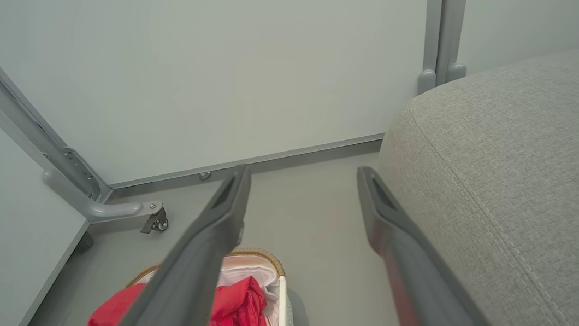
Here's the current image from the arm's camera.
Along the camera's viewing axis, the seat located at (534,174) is 0.213 meters out.
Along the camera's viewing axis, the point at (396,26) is 0.533 meters out.
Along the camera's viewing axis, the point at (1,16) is 0.504 meters out.
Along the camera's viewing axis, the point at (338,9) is 0.514 meters out.
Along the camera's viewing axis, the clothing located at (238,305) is 0.375 meters out.
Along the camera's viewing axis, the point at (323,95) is 0.635 meters out.
